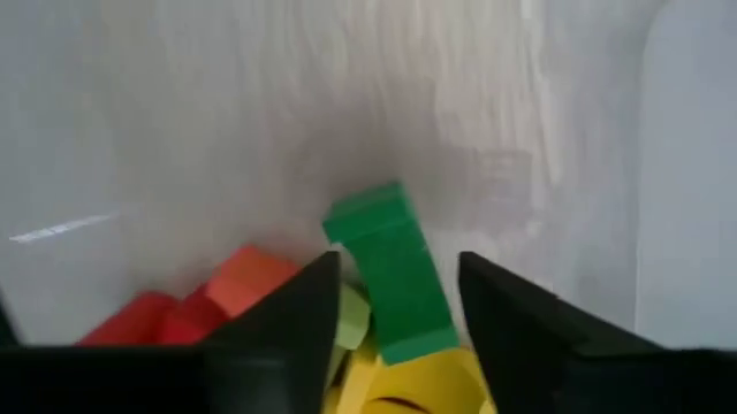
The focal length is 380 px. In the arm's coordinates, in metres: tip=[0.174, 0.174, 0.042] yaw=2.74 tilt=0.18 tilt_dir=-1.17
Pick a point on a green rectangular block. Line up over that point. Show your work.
Green rectangular block: pixel (390, 274)
Spot straight below the gripper: (406, 250)
Offset right in the picture ≈ -0.005 m
Offset up in the picture ≈ -0.009 m
Picture right, in the arm's axes = (cos(yaw), sin(yaw)) = (cos(2.74), sin(2.74)) = (-0.920, 0.391)
Picture up, in the arm's axes = (-sin(yaw), cos(yaw)) = (-0.391, -0.920)
Move = offset right × picture right + offset up × picture up = -0.005 × (-0.920, 0.391) + (-0.009) × (-0.391, -0.920) = (0.008, 0.006) m
Goal = tip + move = (0.174, 0.174) + (0.008, 0.006) = (0.182, 0.180) m
Distance to move = √(0.008² + 0.006²) = 0.010 m
Lined up to begin with (within 0.02 m)? 0.010 < 0.02, so yes
